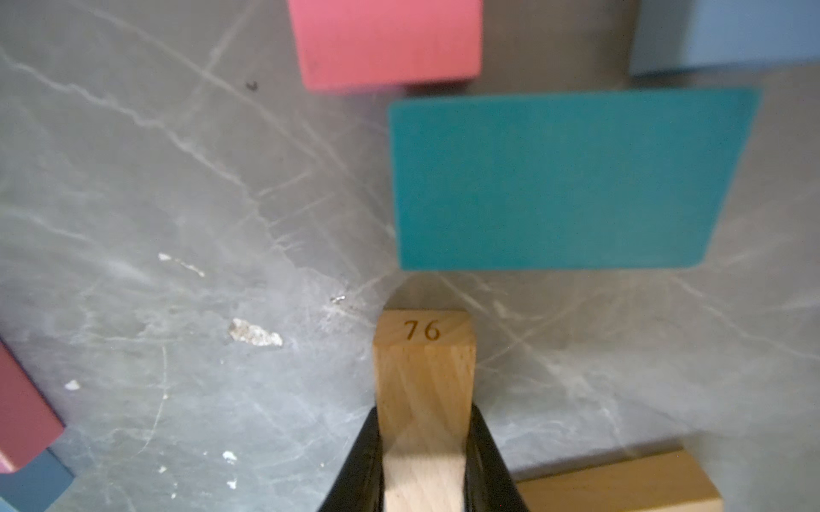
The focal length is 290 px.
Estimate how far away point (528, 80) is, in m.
0.055
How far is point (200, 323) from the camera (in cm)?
8.1
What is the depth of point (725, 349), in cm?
7.7
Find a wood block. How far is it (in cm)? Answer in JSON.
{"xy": [417, 422], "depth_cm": 7.2}
